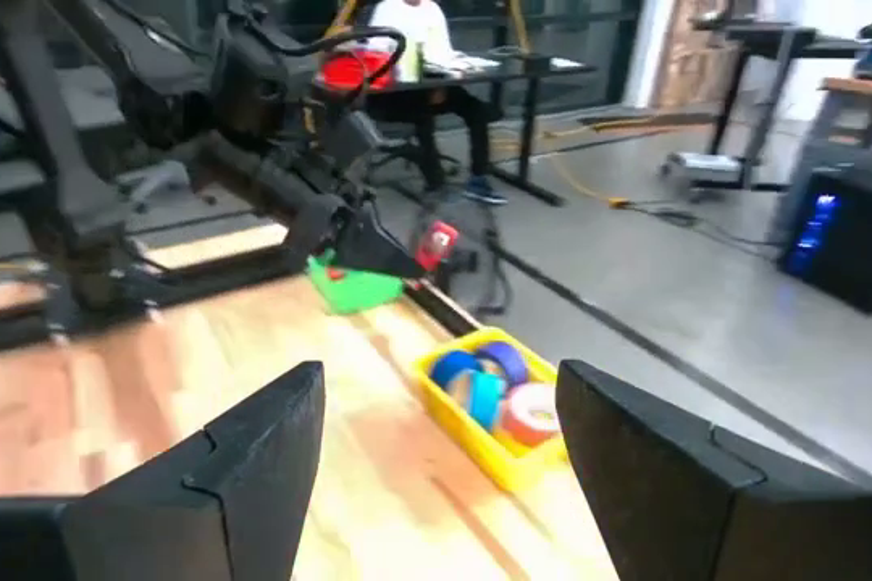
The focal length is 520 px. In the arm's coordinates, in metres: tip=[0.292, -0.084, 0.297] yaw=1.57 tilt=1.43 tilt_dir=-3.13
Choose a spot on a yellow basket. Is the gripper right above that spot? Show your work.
Yellow basket: pixel (494, 388)
Going straight down, the gripper lands: below the picture
Offset right in the picture ≈ 0.066 m
Offset up in the picture ≈ 0.284 m
Picture right, in the arm's axes = (cos(yaw), sin(yaw)) = (cos(1.57), sin(1.57)) = (0.001, 1.000)
Picture up, in the arm's axes = (-sin(yaw), cos(yaw)) = (-1.000, 0.001)
Move = offset right × picture right + offset up × picture up = 0.066 × (0.001, 1.000) + 0.284 × (-1.000, 0.001) = (-0.284, 0.066) m
Goal = tip + move = (0.292, -0.084) + (-0.284, 0.066) = (0.008, -0.018) m
Length of the move = √((-0.284)² + 0.066²) = 0.292 m
Lined up (within 0.02 m)? 0.292 ≥ 0.02, so no
